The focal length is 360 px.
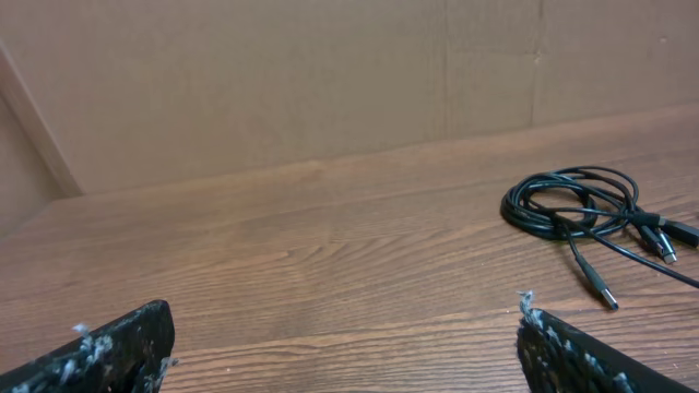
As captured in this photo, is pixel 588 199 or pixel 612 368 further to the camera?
pixel 588 199

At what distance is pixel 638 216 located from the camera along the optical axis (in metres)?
0.327

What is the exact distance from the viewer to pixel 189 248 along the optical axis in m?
0.443

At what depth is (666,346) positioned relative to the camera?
0.246 meters

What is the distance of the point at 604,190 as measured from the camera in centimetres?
38.4

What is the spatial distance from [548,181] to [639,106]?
1.144ft

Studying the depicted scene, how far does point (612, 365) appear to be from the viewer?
0.064 metres

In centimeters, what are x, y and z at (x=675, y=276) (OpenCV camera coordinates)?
(24.1, 5.9, 26.0)

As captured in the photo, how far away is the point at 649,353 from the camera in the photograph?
243 millimetres

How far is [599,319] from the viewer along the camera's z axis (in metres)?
0.271

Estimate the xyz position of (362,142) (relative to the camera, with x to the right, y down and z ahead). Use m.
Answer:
(0.020, -0.095, 0.617)

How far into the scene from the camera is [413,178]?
511 mm

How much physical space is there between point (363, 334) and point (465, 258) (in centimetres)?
13.1

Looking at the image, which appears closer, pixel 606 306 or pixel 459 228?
pixel 606 306

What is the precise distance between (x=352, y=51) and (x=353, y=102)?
0.077 meters

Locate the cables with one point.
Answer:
[579, 207]

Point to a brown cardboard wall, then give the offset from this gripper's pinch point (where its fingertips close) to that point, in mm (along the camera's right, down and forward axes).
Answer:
(329, 76), offset (-33, -226, 470)

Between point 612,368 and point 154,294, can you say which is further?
point 154,294

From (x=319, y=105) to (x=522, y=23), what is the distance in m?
0.338
